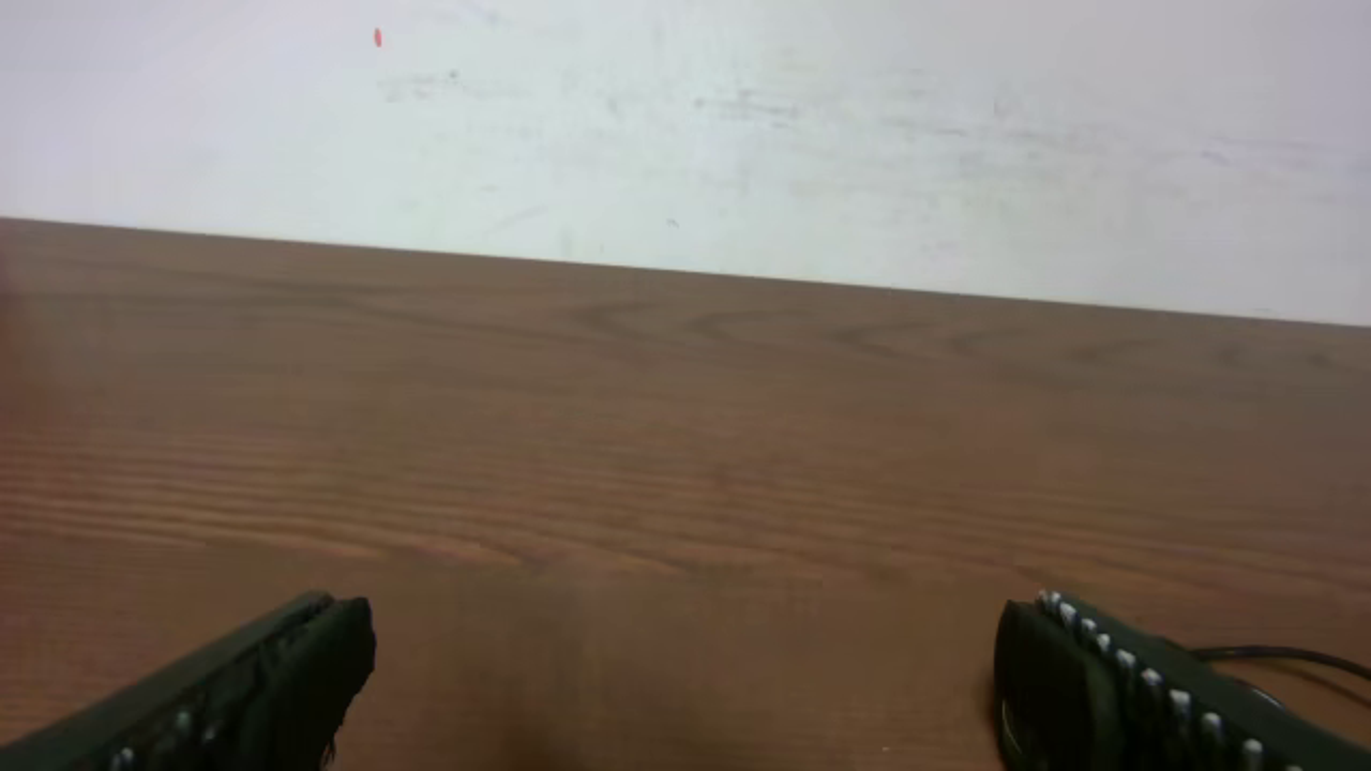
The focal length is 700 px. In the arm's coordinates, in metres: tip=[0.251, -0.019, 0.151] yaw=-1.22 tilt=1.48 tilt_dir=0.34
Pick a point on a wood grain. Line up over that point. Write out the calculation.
Wood grain: pixel (688, 495)
Spot straight below the gripper: below the picture
Gap right in the picture ≈ 0.017 m
Gap up in the picture ≈ 0.221 m
Picture right, in the arm's axes = (cos(yaw), sin(yaw)) = (cos(-1.22), sin(-1.22)) = (0.344, -0.939)
Picture up, in the arm's axes = (-sin(yaw), cos(yaw)) = (0.939, 0.344)
Move = gap right × picture right + gap up × picture up = 0.017 × (0.344, -0.939) + 0.221 × (0.939, 0.344) = (0.213, 0.060) m
Goal = tip + move = (0.251, -0.019) + (0.213, 0.060) = (0.464, 0.041) m
Length of the move = √(0.213² + 0.060²) = 0.221 m
Lined up to begin with (within 0.02 m)? 0.221 ≥ 0.02, so no
